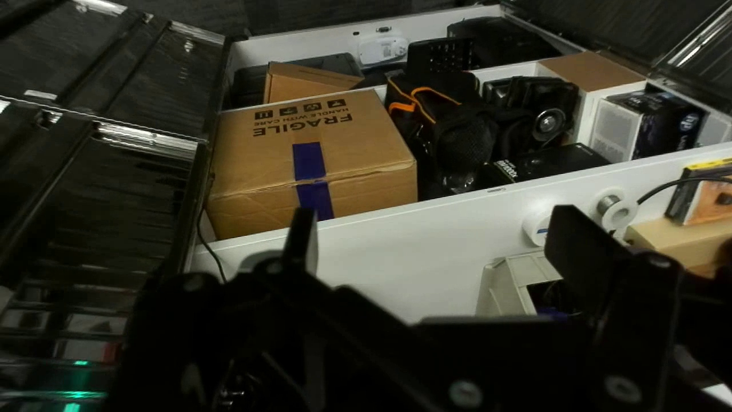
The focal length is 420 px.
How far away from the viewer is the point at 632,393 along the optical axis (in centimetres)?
6.7

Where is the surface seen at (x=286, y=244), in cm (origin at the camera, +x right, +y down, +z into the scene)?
(-2.5, 1.2, 13.0)

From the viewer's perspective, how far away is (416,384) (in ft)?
0.230

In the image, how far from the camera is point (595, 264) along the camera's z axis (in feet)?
0.429

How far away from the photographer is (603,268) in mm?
128

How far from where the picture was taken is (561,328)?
9.2cm

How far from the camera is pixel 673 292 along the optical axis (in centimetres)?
10.0

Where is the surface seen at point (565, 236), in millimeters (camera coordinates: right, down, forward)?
(70, 10, 149)

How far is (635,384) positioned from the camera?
68mm

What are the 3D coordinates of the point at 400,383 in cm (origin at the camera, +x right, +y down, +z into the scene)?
(0.6, 3.1, 7.3)

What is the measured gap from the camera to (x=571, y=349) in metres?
0.087

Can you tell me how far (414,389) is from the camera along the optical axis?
0.232 ft
